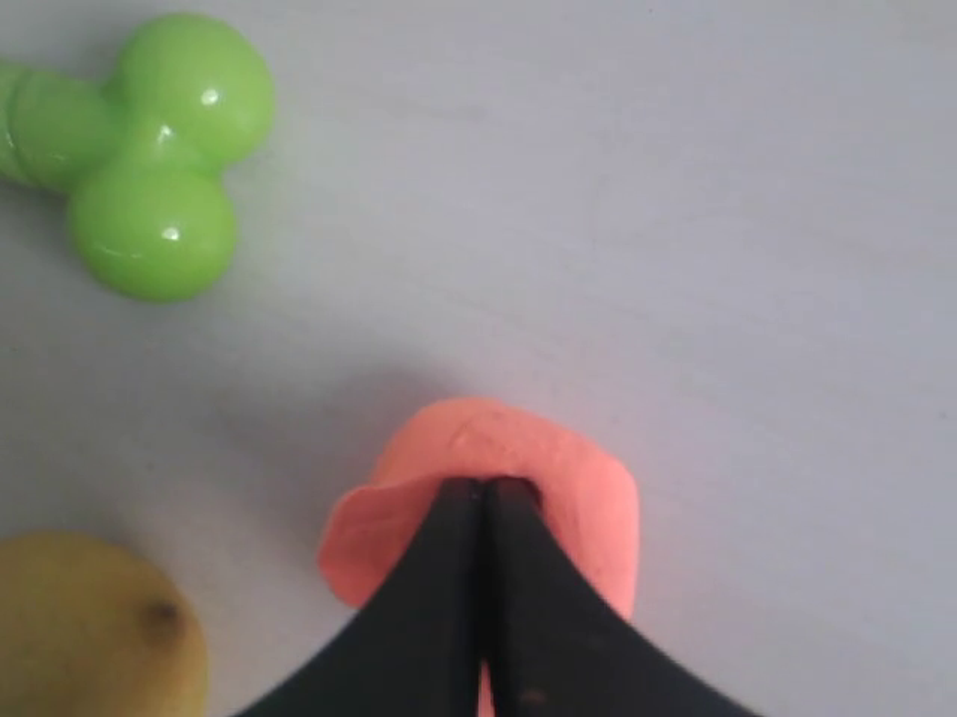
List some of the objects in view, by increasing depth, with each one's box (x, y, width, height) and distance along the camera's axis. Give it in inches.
- yellow round fruit: [0, 532, 208, 185], 4.7 in
- green bone toy: [0, 13, 274, 289], 5.7 in

